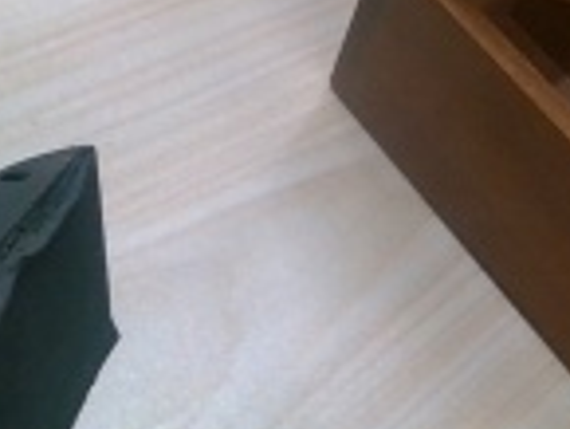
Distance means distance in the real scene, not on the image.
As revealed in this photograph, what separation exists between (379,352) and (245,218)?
43mm

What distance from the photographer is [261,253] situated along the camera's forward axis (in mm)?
197

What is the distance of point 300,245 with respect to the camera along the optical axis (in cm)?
20.0

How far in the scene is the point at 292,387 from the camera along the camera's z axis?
0.184 m

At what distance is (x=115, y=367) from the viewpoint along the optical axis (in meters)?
0.179

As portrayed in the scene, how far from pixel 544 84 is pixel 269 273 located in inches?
2.88

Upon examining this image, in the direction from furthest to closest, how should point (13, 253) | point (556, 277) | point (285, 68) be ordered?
point (285, 68), point (556, 277), point (13, 253)

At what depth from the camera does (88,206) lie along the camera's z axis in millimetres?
92

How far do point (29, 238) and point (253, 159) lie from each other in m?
0.129

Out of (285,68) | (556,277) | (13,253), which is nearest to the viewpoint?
(13,253)

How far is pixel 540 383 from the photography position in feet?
0.639

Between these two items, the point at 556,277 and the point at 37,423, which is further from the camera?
the point at 556,277

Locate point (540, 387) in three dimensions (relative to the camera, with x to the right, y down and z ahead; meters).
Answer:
(0.058, 0.039, 0.194)

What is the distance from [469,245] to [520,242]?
17mm

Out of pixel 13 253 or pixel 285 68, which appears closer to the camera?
pixel 13 253

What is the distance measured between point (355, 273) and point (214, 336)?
36 mm

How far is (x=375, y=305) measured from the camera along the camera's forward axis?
0.643 feet

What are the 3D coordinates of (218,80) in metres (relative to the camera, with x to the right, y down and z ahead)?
(-0.017, -0.034, 0.218)

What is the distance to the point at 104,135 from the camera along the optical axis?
0.204m

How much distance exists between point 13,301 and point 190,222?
0.122m

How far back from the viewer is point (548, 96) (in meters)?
0.170

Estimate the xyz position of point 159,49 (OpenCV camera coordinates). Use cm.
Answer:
(-3.2, -4.3, 21.9)
